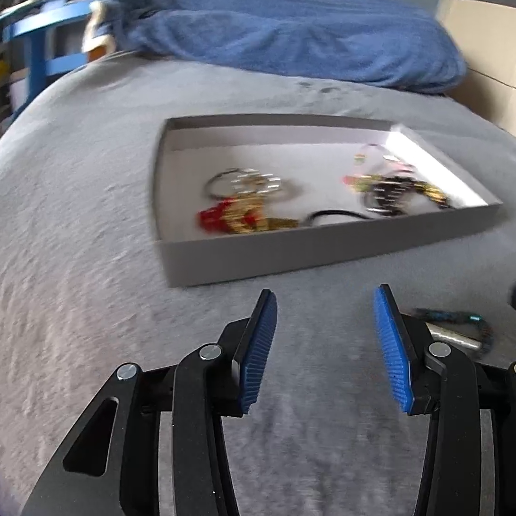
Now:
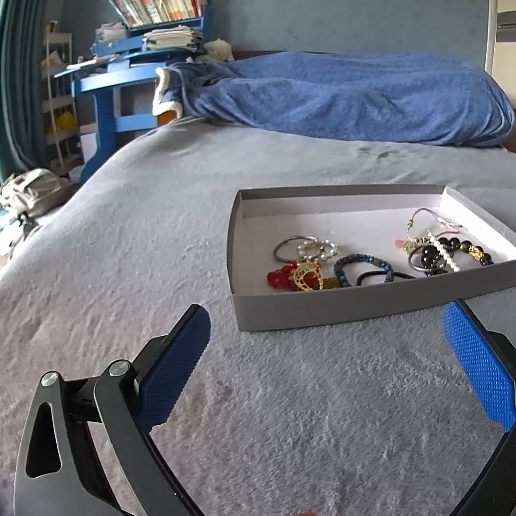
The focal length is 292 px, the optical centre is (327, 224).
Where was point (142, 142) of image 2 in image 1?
[69, 78]
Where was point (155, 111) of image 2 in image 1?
[87, 47]
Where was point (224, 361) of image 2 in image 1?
[153, 328]
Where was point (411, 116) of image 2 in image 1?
[356, 55]
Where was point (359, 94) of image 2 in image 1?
[303, 29]
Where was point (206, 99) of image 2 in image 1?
[142, 31]
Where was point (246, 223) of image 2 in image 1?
[176, 156]
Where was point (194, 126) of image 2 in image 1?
[126, 60]
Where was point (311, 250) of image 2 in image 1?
[248, 184]
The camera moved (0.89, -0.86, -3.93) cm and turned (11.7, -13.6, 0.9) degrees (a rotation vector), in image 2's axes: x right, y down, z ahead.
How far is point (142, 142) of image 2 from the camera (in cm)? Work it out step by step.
Match in image 1: (69, 78)
Lens distortion: too large to triangulate
Depth ≈ 56.3 cm
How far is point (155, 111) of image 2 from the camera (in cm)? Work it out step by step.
Match in image 1: (87, 47)
Lens distortion: too large to triangulate
Depth ≈ 83.7 cm
